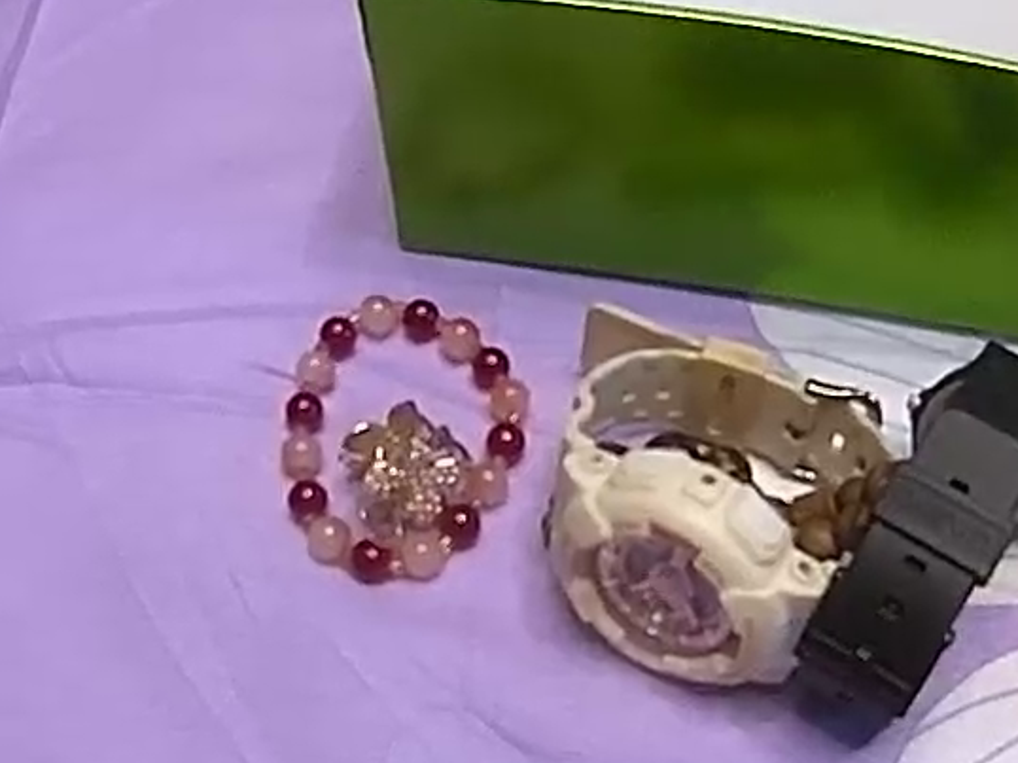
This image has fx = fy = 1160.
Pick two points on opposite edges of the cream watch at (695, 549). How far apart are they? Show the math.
Real span: about 6.1 cm
Edges: (660, 674), (752, 348)
Span in pixels = sqrt((752 - 660)^2 + (674 - 348)^2) = 339 px
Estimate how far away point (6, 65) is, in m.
0.302
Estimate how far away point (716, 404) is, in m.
0.211
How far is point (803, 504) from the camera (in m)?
0.202
